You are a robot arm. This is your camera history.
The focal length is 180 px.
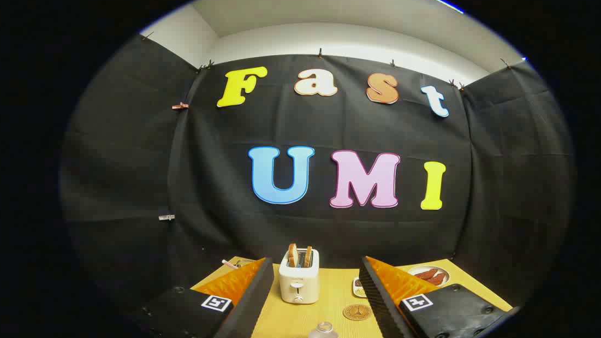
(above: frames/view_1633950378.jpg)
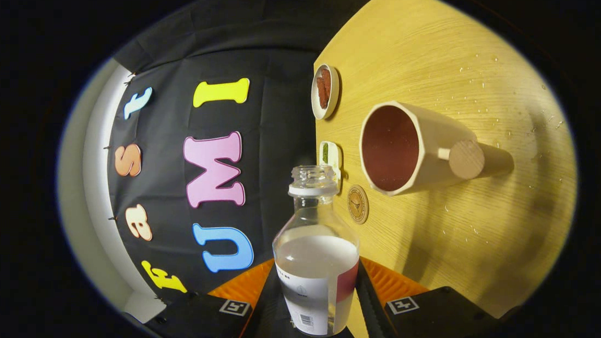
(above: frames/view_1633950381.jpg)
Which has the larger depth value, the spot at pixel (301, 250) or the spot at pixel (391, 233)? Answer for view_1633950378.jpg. the spot at pixel (391, 233)
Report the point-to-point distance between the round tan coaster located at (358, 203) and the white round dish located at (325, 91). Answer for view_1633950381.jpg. 17.2 inches
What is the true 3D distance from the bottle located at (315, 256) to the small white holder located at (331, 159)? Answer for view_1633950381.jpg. 17.5 inches
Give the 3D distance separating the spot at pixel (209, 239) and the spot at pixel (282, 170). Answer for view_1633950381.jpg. 20.5 inches
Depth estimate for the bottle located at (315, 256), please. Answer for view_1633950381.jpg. 3.8 inches
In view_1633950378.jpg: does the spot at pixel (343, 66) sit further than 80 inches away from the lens no
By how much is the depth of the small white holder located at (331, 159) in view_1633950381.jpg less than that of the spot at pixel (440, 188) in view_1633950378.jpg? 10.6 inches
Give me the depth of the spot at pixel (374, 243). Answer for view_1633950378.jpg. 30.0 inches
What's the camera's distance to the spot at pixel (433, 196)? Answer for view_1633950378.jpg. 31.1 inches
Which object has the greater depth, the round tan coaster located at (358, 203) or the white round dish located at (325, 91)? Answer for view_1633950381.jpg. the white round dish
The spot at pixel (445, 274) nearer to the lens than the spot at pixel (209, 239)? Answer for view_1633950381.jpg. yes
